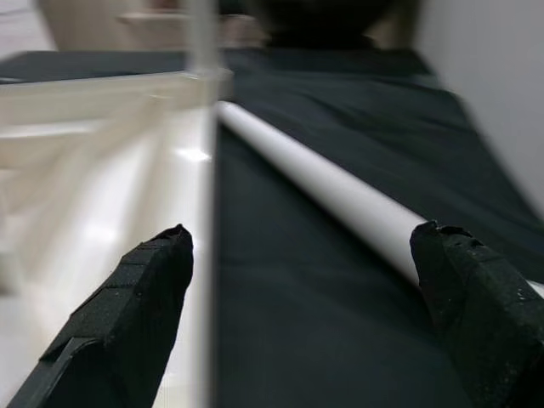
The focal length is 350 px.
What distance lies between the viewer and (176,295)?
0.297 feet

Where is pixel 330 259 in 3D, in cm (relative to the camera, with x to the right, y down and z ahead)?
(4.4, 4.7, 25.3)

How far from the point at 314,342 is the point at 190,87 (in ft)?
1.205

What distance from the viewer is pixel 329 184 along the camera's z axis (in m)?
0.267

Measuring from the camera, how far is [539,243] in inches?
10.38

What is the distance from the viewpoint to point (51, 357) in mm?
57

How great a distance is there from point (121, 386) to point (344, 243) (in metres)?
0.219

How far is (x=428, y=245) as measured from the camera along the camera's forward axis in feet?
0.300

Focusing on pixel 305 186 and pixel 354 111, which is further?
pixel 354 111

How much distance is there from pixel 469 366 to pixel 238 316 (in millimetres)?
159

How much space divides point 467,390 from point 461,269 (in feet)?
0.086

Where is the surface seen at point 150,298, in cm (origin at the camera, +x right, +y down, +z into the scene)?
(-2.6, 2.2, 7.3)

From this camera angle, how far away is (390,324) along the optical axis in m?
0.211

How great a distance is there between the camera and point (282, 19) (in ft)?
2.660

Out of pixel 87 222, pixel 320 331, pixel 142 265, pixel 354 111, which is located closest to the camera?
pixel 142 265

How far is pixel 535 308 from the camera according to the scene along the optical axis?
0.062 meters

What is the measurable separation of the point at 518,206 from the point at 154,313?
0.330 metres

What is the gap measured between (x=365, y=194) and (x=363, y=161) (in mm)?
118

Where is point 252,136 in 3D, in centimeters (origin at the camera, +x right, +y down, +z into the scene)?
(-1.9, -6.0, 35.0)

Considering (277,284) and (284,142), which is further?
(284,142)

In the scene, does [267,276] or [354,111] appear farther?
[354,111]

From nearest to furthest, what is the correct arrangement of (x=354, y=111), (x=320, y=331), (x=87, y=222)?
(x=320, y=331) < (x=87, y=222) < (x=354, y=111)

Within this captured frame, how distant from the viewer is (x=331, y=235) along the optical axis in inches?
10.72
